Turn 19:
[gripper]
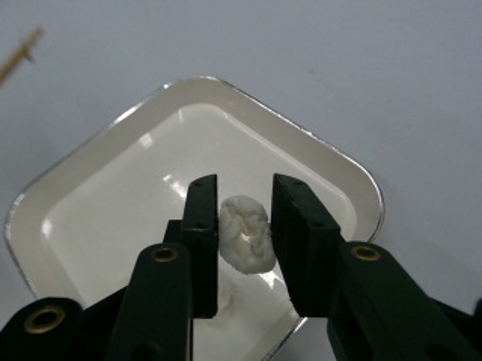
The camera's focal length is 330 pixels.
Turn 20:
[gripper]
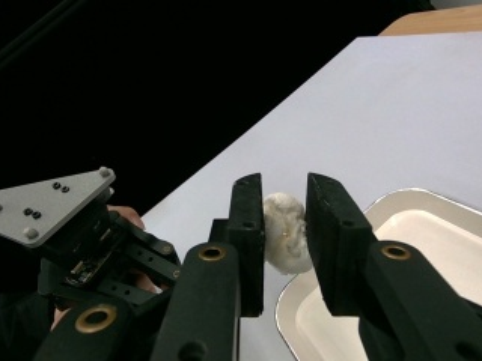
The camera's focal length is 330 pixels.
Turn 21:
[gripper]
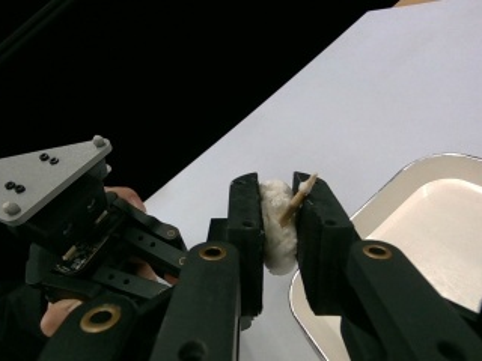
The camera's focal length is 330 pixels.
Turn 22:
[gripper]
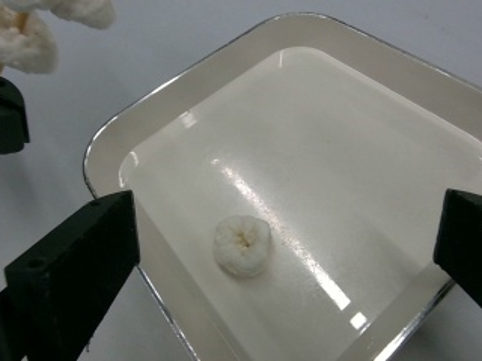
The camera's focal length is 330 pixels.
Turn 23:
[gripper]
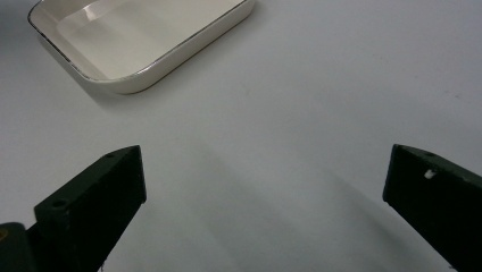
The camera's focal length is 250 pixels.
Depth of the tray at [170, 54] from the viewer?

Roughly 0.15 m

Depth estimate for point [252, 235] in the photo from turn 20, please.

Roughly 0.08 m

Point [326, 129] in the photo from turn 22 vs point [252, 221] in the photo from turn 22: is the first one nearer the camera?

No

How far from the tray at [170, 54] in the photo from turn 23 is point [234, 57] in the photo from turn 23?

Roughly 0.04 m

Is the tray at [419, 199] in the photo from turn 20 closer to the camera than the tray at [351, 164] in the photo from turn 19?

No

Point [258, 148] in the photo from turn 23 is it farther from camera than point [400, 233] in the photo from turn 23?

Yes

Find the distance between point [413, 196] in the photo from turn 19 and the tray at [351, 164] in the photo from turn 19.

Roughly 0.04 m

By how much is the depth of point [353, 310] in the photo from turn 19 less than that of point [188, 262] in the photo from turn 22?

0.07 m

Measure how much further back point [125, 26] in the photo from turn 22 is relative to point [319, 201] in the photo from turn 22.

Roughly 0.11 m

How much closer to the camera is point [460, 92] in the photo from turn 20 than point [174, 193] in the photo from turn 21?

0.18 m

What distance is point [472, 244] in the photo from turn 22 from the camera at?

Roughly 0.07 m

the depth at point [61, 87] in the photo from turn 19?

Roughly 0.25 m

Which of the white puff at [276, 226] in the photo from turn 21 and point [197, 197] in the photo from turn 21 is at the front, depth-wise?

The white puff at [276, 226] in the photo from turn 21

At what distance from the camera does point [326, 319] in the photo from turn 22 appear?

Roughly 0.11 m

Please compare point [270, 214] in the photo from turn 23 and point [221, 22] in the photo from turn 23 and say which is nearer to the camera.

Point [270, 214] in the photo from turn 23

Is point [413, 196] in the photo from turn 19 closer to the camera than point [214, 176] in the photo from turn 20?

Yes

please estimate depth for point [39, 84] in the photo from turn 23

Roughly 0.18 m

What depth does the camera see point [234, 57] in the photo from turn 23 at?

Roughly 0.17 m

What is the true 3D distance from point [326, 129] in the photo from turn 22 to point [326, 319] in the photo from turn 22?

Roughly 0.09 m

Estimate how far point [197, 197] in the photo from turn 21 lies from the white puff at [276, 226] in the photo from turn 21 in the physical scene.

Roughly 0.35 m

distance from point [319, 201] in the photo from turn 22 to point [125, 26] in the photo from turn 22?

Roughly 0.20 m

